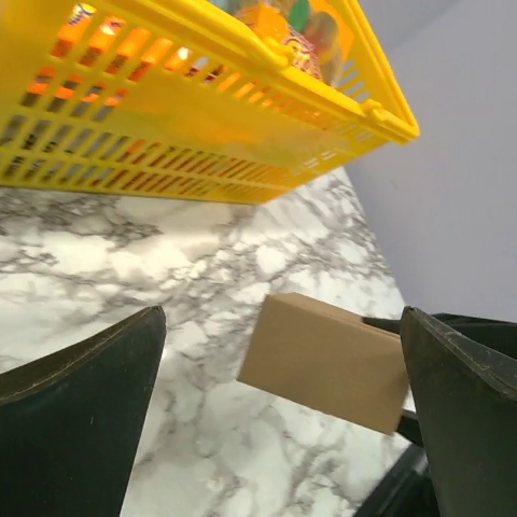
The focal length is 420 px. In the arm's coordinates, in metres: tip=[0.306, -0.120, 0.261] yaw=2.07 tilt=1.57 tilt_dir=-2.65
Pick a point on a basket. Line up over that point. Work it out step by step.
Basket: pixel (178, 105)
Spot straight below the gripper: (21, 453)
Gap right in the image ≈ -0.031 m (measured in the arm's xy plane; from this camera angle, the point appears right of the landing spot)
Gap up in the image ≈ 0.197 m
Image right, in the arm's axes = (cos(yaw), sin(yaw)) = (cos(2.07), sin(2.07)) = (-0.479, 0.878)
Image up, in the arm's axes = (-sin(yaw), cos(yaw)) = (-0.878, -0.479)
Move = gap right * image right + gap up * image up = -0.031 * (-0.479, 0.878) + 0.197 * (-0.878, -0.479) = (-0.158, -0.122) m
New position = tip + move = (0.306, -0.120) + (-0.158, -0.122) = (0.148, -0.242) m
Distance to move = sqrt((-0.158)^2 + (-0.122)^2) = 0.200 m
Already lined up (within 0.02 m)? 0.200 >= 0.02, so no
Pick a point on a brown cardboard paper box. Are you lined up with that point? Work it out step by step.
Brown cardboard paper box: pixel (313, 354)
Spot straight below the gripper: (21, 453)
Gap right in the image ≈ 0.070 m
Gap up in the image ≈ 0.028 m
Image right, in the arm's axes = (cos(yaw), sin(yaw)) = (cos(2.07), sin(2.07)) = (-0.479, 0.878)
Image up, in the arm's axes = (-sin(yaw), cos(yaw)) = (-0.878, -0.479)
Move = gap right * image right + gap up * image up = 0.070 * (-0.479, 0.878) + 0.028 * (-0.878, -0.479) = (-0.058, 0.048) m
New position = tip + move = (0.306, -0.120) + (-0.058, 0.048) = (0.248, -0.072) m
Distance to move = sqrt((-0.058)^2 + 0.048^2) = 0.075 m
Lined up (within 0.02 m)? 0.075 >= 0.02, so no
